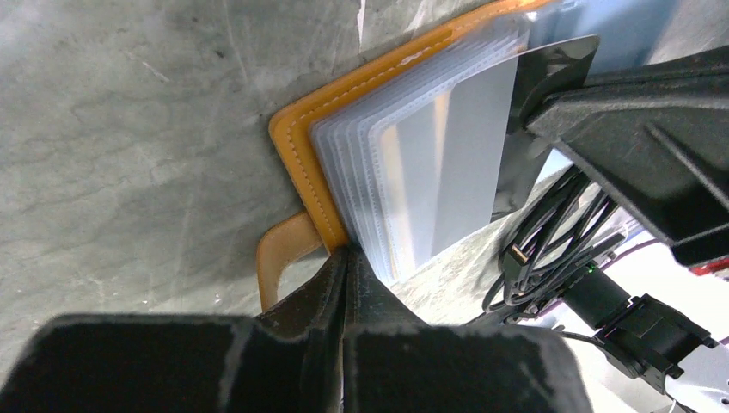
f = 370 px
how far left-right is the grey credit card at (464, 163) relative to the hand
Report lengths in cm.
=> Right: 4.1 cm.
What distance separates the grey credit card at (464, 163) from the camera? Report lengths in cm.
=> 12.9 cm.
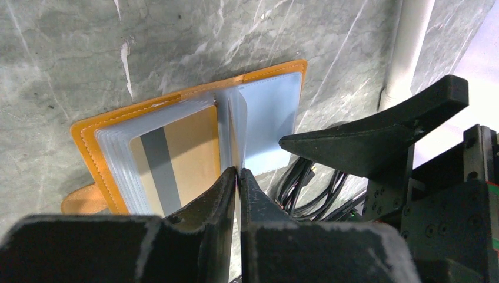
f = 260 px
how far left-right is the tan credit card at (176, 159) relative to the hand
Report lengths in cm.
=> Left: 3.7 cm.
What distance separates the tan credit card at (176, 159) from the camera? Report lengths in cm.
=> 15.2 cm.
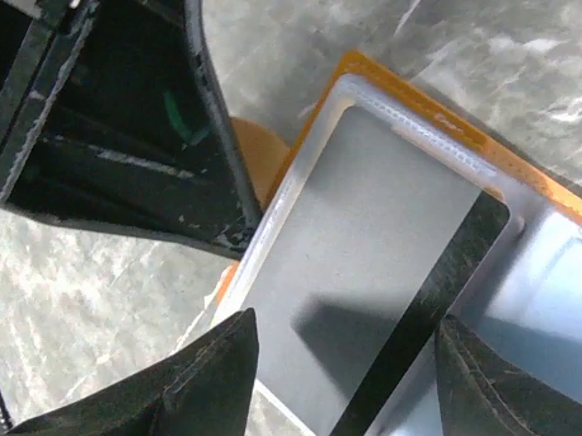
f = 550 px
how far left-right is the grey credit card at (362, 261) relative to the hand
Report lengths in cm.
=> Right: 0.5 cm.
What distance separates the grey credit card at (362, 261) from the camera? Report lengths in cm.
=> 15.3 cm.
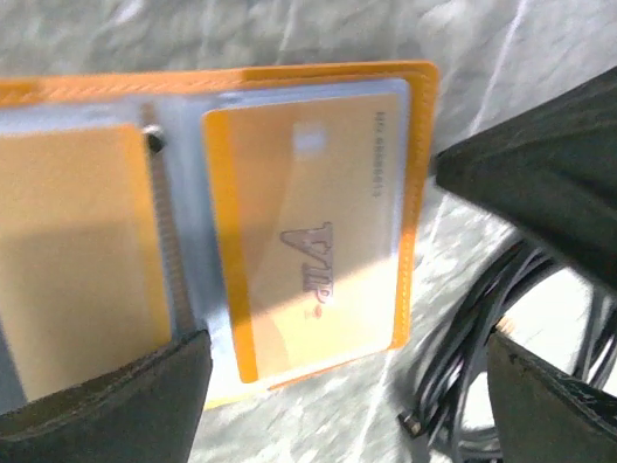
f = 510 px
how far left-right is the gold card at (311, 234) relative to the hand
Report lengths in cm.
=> Left: 1.1 cm.
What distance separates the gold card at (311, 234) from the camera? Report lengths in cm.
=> 15.0 cm.
